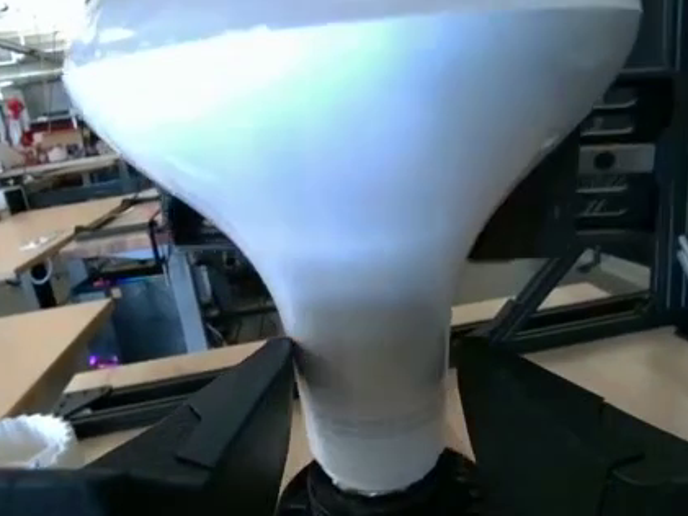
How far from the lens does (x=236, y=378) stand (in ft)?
0.264

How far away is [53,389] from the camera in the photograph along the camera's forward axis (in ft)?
2.651

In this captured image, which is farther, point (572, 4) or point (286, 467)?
point (286, 467)

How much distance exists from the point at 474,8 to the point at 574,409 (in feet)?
0.188

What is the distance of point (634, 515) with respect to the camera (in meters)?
0.054

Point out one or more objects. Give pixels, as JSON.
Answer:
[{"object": "black socket", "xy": [373, 510]}]

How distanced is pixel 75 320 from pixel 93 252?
99.8cm

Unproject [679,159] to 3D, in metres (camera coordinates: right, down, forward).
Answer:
(0.366, -0.108, 0.582)

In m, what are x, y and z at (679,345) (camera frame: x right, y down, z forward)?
(0.378, 0.099, 0.596)

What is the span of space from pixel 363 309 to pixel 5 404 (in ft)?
2.570

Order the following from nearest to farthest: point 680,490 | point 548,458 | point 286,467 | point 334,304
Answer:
point 680,490
point 548,458
point 334,304
point 286,467

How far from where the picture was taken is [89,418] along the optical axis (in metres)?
0.572

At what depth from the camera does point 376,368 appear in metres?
0.110

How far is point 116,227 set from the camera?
210.2 cm

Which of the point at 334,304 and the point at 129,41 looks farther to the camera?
the point at 334,304

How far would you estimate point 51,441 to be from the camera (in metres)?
0.359

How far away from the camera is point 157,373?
0.678 metres

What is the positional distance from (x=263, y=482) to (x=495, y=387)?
39 mm
